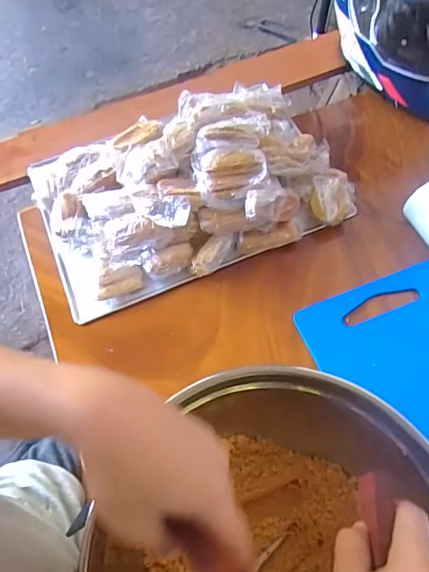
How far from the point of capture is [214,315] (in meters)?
0.611

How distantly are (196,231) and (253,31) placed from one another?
6.139 ft

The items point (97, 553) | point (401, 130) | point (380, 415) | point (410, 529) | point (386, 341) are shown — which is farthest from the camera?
point (401, 130)

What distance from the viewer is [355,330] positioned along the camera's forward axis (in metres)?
0.602

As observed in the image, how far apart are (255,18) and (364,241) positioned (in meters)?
1.876

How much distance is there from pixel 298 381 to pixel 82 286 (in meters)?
0.355

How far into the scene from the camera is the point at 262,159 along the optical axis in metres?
0.595

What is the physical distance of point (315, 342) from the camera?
1.970 feet

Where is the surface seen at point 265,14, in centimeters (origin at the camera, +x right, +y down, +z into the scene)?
(23.7, -126.7, 207.6)

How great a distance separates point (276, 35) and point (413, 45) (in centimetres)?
154.0

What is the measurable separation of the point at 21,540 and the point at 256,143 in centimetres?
51.8

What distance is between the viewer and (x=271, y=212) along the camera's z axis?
60.3cm

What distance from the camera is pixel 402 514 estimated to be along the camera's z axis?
1.006 ft

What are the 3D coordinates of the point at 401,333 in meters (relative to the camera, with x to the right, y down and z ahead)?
(0.250, 0.064, 0.597)

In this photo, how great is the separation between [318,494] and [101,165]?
1.689 ft

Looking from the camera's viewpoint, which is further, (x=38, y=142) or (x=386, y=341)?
(x=38, y=142)

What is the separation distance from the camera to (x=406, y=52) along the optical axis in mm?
795

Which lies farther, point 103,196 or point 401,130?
point 401,130

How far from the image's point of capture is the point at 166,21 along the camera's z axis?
201.9cm

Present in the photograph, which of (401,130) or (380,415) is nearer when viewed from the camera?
(380,415)

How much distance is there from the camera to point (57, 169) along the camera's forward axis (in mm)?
715

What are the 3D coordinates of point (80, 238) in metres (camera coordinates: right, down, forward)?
(-0.192, -0.068, 0.638)

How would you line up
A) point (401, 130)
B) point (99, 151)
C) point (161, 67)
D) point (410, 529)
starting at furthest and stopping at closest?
point (161, 67) → point (401, 130) → point (99, 151) → point (410, 529)
